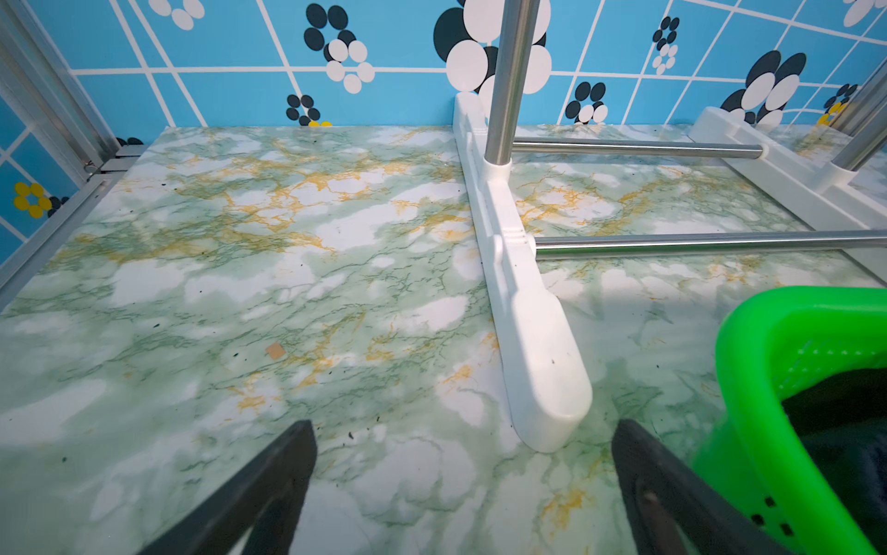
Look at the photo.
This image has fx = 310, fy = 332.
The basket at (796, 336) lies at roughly 14.1cm from the camera.
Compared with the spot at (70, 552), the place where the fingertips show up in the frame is higher.
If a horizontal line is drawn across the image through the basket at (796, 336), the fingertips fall below it.
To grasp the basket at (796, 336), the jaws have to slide right.
